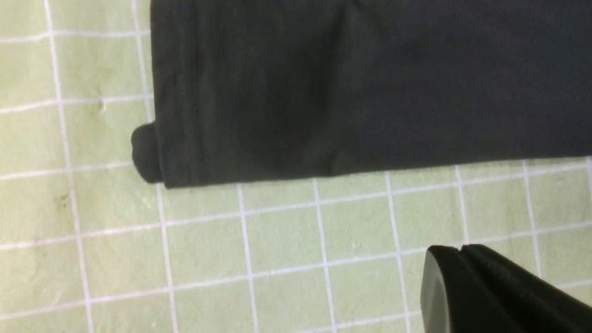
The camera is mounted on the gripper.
Q: How far does the camera sit from point (x=321, y=27)? I need it in cm. Round it. Reply in plain English.
A: Seen from the camera, point (x=321, y=27) lies at a depth of 26 cm.
Q: Judging from the image, how far is point (x=440, y=173) from point (x=575, y=260)? I need it in cm. Round it. Reply in plain English.
A: Measured in 3D, the distance from point (x=440, y=173) to point (x=575, y=260) is 11 cm.
Q: Find the depth of point (x=134, y=249). I need it in cm. Round it. Reply in plain English.
A: From where the picture was taken, point (x=134, y=249) is about 25 cm away.
Q: Please report the distance between the lens and point (x=338, y=300). I need it in cm. Round it. Reply in plain English.
A: In this image, the depth of point (x=338, y=300) is roughly 26 cm.
Q: How far does point (x=443, y=286) lie from the point of view of this shot? I need it in cm. Round it. Reply in plain English.
A: The z-distance from the camera to point (x=443, y=286) is 10 cm.
Q: Using depth, how far is point (x=134, y=249) from point (x=321, y=27)? I need it in cm. Round it. Reply in plain English.
A: Point (x=134, y=249) and point (x=321, y=27) sit about 18 cm from each other.
